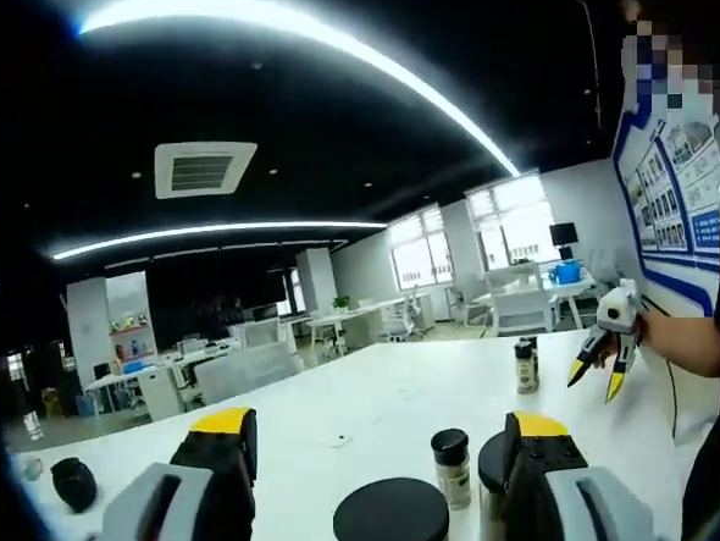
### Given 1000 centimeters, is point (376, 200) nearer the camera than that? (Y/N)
Y

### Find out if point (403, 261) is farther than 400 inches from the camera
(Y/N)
N

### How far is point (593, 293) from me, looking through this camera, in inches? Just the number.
65.4

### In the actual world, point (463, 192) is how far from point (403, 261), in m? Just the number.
2.139

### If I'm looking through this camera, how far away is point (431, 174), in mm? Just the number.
3747

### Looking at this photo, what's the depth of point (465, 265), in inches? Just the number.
189.0

